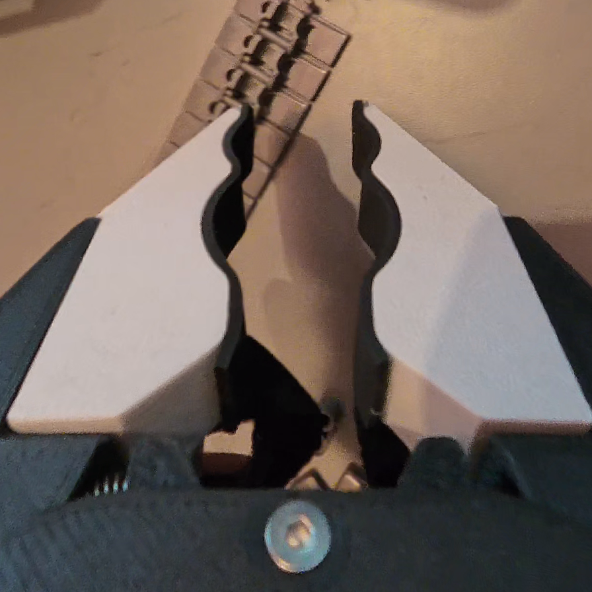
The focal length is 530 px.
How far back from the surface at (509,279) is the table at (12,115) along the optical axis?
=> ~0.114 m.
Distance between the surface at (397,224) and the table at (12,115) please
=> ~0.175 m.
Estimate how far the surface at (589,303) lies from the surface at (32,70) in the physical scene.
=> ~0.199 m.
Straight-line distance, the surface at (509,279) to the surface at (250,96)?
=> ~0.111 m.
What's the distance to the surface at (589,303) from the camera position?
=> ~0.079 m.
